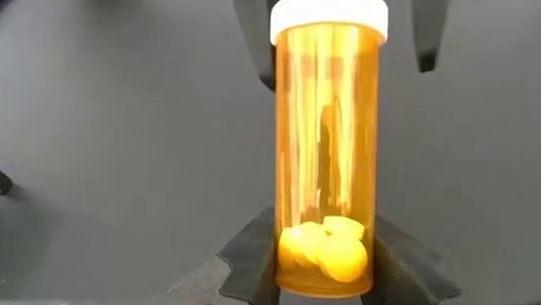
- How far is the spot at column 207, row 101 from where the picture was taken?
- 307 mm
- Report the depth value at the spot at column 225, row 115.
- 295 mm
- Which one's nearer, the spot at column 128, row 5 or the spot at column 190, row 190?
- the spot at column 190, row 190
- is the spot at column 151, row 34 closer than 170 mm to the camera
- no
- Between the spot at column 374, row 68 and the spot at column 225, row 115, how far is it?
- 217 mm
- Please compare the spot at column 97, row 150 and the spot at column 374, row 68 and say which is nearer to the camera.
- the spot at column 374, row 68
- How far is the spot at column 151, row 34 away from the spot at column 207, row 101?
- 129 mm
